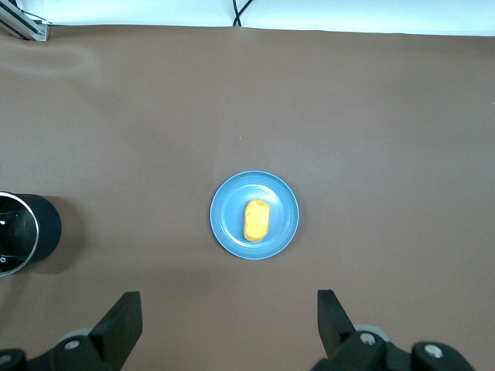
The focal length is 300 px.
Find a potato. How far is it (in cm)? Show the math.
Pixel: (255, 220)
Opposite edges: (255, 241), (258, 199)
Size in the image = √((258 - 255)² + (241 - 199)²) = 42 px
Actual size ≈ 9.1 cm
Distance = focal length · actual size / size in the image = 300 · 9.1 / 42 = 65.0 cm
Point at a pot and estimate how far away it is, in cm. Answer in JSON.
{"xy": [23, 233], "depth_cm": 67.9}
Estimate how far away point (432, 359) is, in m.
0.091
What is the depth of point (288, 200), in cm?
67.2
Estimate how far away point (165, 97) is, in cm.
69.4
